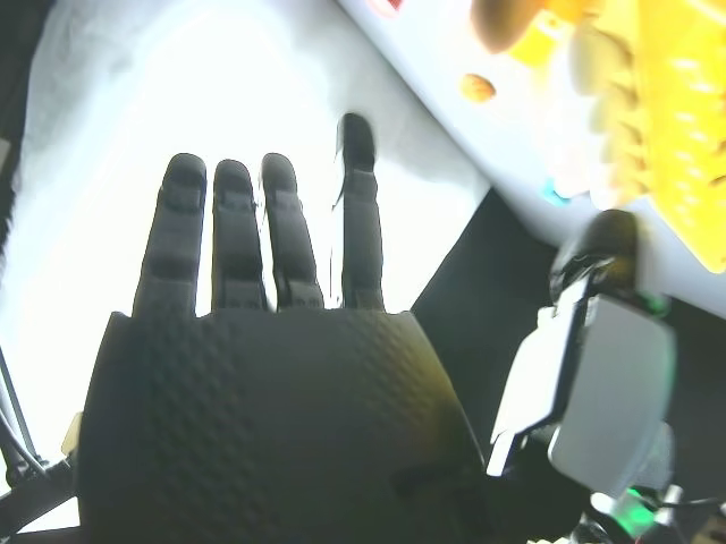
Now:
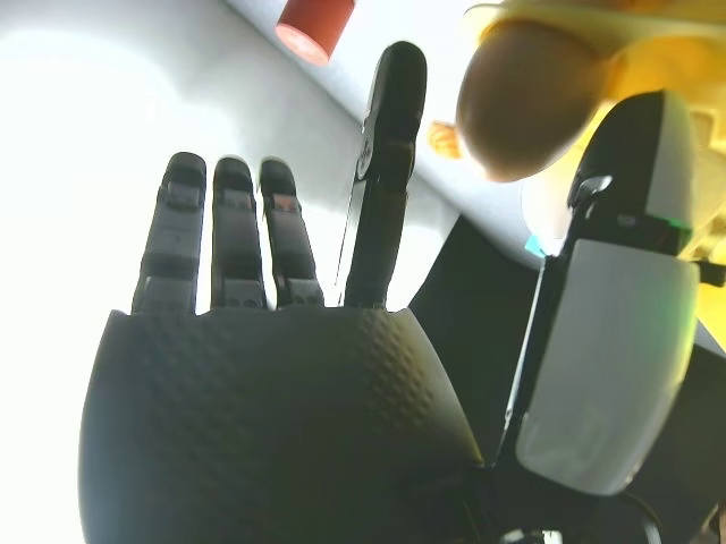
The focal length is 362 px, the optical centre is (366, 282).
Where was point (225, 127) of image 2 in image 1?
[314, 80]
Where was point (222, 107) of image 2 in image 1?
[314, 65]
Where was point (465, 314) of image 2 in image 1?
[488, 282]
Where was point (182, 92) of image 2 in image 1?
[287, 51]
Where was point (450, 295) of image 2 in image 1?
[476, 261]
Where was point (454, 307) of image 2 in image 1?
[478, 273]
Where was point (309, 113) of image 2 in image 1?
[375, 78]
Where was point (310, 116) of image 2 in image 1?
[375, 80]
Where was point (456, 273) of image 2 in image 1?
[482, 242]
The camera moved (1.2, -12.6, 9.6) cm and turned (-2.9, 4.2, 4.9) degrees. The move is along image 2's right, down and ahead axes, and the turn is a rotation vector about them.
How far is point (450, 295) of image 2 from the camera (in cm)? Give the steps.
Same point in image 1: (476, 261)
Lens distortion: small
With the camera's turn undone = (476, 261) rotated by (2.9, -4.2, -4.9) degrees = (445, 235)
Shift in y = 235 − 295 = -60 px
Pixels from centre = 235 − 282 = -47 px
Depth = (focal length × move down − pixels from centre × move ahead) / shift = (362 × (-12.6) − (-47) × 9.6) / (-60) = (-4561.2 − (-451.2)) / (-60) = -4110 / (-60) = 68.5 cm
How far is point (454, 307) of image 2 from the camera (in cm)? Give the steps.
Same point in image 1: (478, 273)
Lens distortion: small
With the camera's turn undone = (478, 273) rotated by (2.9, -4.2, -4.9) degrees = (448, 247)
Shift in y = 247 − 307 = -60 px
Pixels from centre = 247 − 282 = -35 px
Depth = (focal length × move down − pixels from centre × move ahead) / shift = (362 × (-12.6) − (-35) × 9.6) / (-60) = (-4561.2 − (-336)) / (-60) = -4225.2 / (-60) = 70.4 cm
